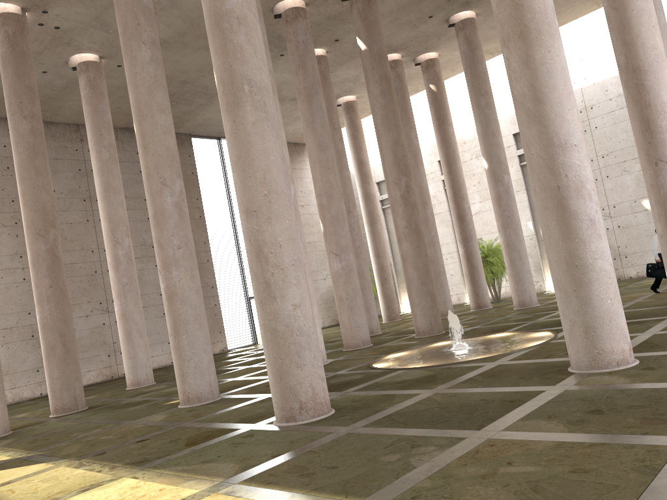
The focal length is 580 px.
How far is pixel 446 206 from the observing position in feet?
95.8

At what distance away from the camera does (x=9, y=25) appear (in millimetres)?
14774

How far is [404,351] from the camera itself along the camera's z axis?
1366 cm

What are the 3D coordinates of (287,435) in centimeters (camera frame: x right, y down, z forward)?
(-57, 232, 721)

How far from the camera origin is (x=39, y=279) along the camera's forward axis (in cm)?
1424

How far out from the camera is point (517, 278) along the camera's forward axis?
64.3ft

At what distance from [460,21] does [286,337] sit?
53.6 ft

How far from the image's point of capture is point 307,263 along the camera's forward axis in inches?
569

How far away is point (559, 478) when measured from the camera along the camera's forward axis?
4.20 metres

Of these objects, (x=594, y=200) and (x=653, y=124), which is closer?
(x=594, y=200)

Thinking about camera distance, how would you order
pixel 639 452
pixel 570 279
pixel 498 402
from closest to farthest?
pixel 639 452 < pixel 498 402 < pixel 570 279

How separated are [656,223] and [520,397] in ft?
18.5

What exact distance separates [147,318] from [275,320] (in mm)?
17952

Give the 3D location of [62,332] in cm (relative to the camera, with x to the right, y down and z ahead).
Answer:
(-667, 203, 1424)

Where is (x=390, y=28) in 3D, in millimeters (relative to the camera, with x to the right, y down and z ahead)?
(2014, -7836, 20408)

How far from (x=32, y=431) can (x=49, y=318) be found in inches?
119

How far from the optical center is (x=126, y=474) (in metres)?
6.77

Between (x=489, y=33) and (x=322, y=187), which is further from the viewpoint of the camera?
(x=489, y=33)

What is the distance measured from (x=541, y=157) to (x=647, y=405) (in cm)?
353

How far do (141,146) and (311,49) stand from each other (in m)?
7.45

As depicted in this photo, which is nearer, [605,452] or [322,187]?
[605,452]

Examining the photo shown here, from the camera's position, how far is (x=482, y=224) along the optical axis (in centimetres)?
2791

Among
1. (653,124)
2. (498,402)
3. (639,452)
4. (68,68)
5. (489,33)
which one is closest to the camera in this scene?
(639,452)
